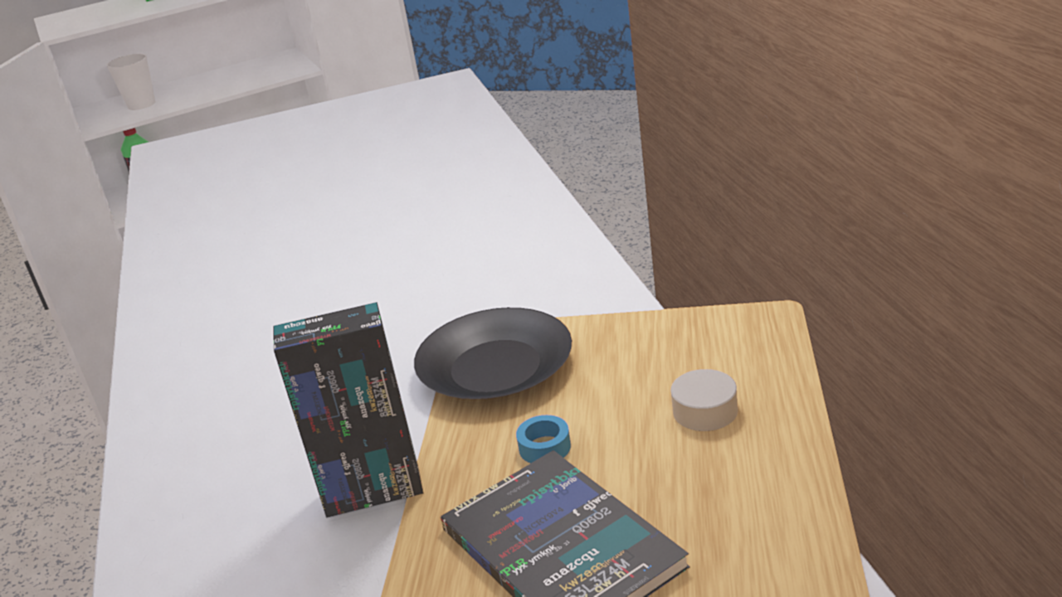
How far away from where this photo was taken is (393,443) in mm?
924

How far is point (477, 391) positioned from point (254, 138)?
0.88 metres

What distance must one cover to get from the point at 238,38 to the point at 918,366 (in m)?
1.96

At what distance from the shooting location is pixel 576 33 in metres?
3.96

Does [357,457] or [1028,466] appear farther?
[1028,466]

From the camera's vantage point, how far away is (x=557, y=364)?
3.490 ft

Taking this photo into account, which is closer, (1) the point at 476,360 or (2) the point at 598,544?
(2) the point at 598,544

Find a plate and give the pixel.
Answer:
(493, 352)

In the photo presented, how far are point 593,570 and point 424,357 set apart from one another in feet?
1.15

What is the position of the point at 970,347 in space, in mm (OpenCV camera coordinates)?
(475, 52, 1177)

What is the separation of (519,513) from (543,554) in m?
0.05

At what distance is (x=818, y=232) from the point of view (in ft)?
4.79

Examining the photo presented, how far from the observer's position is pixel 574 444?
988mm

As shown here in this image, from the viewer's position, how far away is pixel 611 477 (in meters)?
0.94

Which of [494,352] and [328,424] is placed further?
[494,352]

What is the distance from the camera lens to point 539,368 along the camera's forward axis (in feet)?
3.57

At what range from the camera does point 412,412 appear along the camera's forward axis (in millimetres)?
1068

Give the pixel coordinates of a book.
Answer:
(562, 536)

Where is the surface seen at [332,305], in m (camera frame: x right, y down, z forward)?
(-0.232, 0.008, 1.271)
